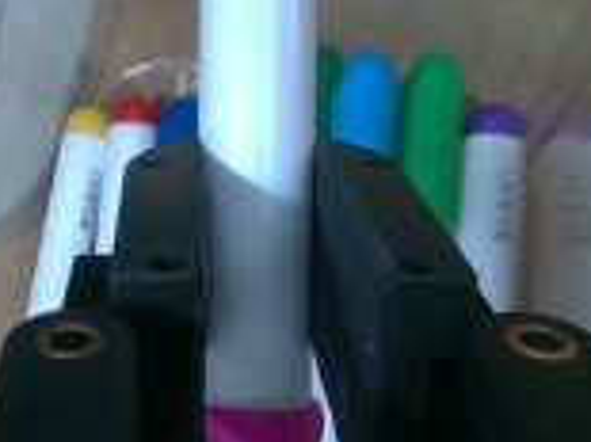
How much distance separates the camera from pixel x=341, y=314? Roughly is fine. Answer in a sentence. From the look of it, pixel x=341, y=314 is 4 inches from the camera.
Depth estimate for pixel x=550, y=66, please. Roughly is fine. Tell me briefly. The distance from the camera to pixel x=550, y=66 is 9 inches.
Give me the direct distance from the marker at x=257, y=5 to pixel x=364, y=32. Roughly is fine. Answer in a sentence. A string stretched from the marker at x=257, y=5 to pixel x=364, y=32 would measure 6 inches.
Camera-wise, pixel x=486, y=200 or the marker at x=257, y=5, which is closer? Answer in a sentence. Of pixel x=486, y=200 and the marker at x=257, y=5, the lower depth value goes to the marker at x=257, y=5.
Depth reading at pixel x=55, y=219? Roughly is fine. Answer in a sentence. The distance between the camera and pixel x=55, y=219 comes out to 9 inches.
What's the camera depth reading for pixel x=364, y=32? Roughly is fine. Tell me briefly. Pixel x=364, y=32 has a depth from the camera of 10 inches.
